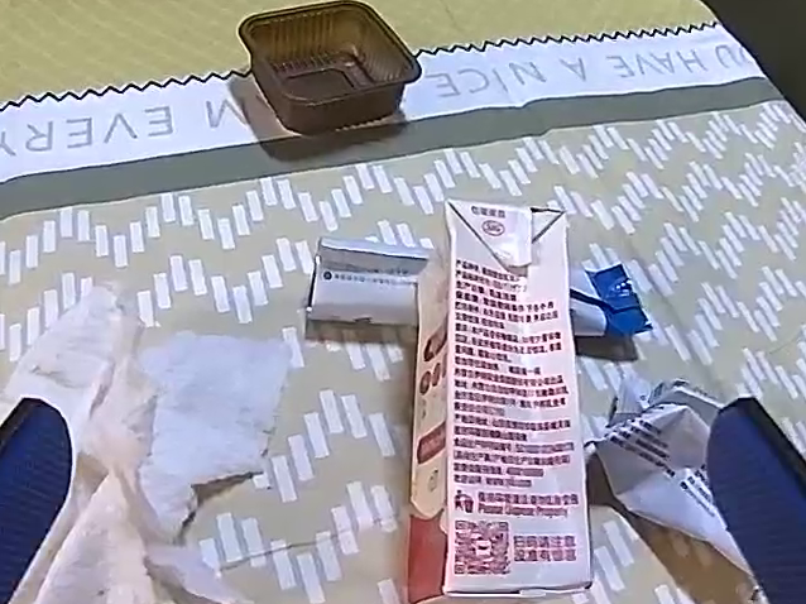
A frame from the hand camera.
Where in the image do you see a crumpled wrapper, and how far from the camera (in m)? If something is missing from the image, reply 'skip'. 661,466, 0.234 m
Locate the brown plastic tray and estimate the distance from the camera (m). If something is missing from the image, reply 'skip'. 329,65, 0.361 m
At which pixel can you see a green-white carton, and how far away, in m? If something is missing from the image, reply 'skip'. skip
